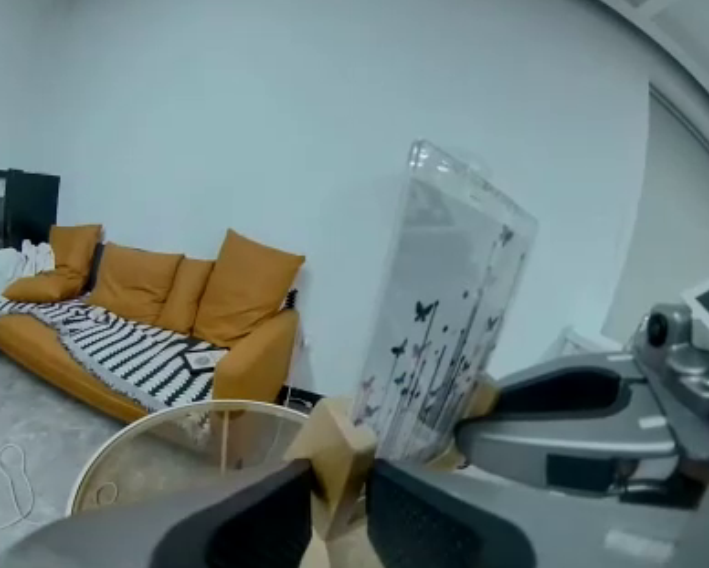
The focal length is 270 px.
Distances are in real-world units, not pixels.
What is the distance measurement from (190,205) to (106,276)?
1.759ft

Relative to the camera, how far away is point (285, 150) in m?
1.131

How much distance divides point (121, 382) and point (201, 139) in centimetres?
110.1

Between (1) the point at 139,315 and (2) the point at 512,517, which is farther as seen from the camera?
(1) the point at 139,315

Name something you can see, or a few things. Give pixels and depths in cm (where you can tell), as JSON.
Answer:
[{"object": "clear panel", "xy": [441, 302]}, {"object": "orange sofa", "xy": [159, 315], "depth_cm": 100.9}]

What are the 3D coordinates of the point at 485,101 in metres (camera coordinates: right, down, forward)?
(0.576, -0.807, 1.071)

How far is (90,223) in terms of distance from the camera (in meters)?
1.197

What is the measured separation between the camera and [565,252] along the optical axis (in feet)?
3.801

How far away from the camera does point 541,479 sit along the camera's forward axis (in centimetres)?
9.5

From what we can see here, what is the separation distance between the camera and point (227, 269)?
3.568 ft

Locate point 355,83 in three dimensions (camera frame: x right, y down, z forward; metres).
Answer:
(0.018, -0.871, 1.078)

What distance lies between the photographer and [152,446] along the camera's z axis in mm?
522

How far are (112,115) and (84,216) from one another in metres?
0.601

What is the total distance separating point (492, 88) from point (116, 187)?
1911 millimetres

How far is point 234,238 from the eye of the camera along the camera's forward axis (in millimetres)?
1141

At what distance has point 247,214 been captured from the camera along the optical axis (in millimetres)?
1177

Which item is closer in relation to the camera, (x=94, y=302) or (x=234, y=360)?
(x=234, y=360)

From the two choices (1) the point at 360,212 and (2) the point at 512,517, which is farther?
(1) the point at 360,212
